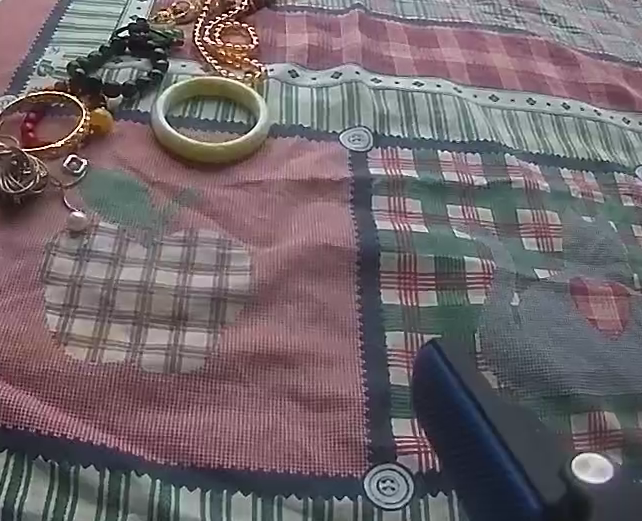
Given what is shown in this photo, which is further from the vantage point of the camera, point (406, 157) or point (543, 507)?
point (406, 157)

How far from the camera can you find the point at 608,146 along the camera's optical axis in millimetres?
460

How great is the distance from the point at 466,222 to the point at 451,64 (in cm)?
17.2

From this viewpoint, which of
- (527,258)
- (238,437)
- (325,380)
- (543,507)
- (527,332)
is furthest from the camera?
(527,258)

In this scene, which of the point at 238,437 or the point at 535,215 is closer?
the point at 238,437

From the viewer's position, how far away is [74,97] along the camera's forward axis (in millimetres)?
373

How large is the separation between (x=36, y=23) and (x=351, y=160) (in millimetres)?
286

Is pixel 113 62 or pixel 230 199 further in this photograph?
pixel 113 62

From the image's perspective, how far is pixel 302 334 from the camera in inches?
12.38

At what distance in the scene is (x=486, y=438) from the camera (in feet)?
0.305

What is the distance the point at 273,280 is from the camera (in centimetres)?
32.8

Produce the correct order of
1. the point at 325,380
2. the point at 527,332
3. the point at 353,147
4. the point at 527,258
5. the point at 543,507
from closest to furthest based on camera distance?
1. the point at 543,507
2. the point at 325,380
3. the point at 527,332
4. the point at 527,258
5. the point at 353,147

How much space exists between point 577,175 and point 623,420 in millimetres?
195

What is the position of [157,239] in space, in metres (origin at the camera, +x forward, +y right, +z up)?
(0.334, -0.091, 0.011)

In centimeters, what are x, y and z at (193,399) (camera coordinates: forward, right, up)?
(28.0, -5.8, -6.6)

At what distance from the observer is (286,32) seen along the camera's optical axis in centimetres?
48.0

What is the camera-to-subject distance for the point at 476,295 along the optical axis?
1.133 feet

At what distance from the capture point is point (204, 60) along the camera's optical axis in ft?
1.440

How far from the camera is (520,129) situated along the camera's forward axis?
0.449 meters

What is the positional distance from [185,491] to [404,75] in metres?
0.346

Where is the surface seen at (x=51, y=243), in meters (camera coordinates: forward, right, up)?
(0.316, -0.148, 0.007)

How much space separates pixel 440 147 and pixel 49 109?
273 millimetres

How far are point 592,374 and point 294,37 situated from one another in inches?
13.37
